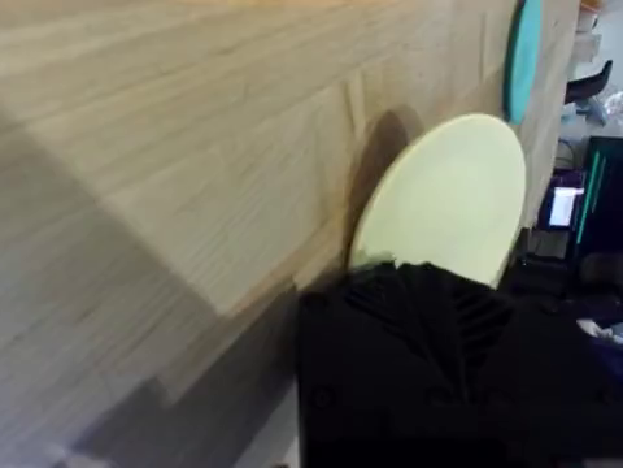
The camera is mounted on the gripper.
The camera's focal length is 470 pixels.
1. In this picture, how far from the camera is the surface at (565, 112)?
241.0 cm
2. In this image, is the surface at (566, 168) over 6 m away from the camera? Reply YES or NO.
NO
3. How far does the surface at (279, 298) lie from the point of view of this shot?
15.4 cm
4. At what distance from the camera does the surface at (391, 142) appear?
20.3 cm
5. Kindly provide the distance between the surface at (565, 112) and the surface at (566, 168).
27.4 cm
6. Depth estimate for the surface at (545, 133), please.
79.0 cm
